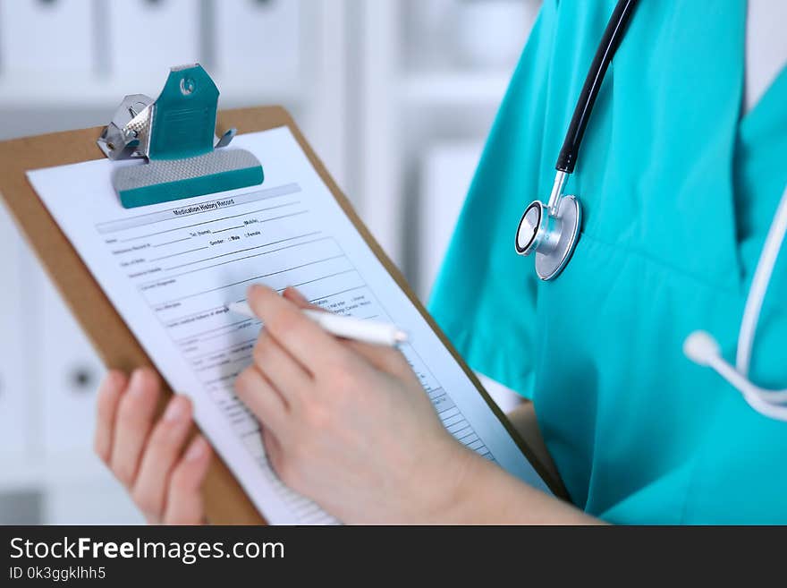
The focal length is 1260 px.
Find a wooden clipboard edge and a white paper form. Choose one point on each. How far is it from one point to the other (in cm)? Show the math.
Wooden clipboard edge: at (420, 307), depth ≈ 85.6 cm
White paper form: at (221, 267), depth ≈ 77.7 cm
Gap in the image plane ≈ 12.8 cm
Depth gap = 85.6 − 77.7 = 7.9 cm
Straight-line distance = √(gap in the image plane² + depth gap²) = √(12.8² + 7.9²) = 15.0 cm
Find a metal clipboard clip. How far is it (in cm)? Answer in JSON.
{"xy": [175, 144], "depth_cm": 80.2}
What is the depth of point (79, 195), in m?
0.762
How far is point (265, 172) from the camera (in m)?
0.839
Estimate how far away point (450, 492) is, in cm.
71.7
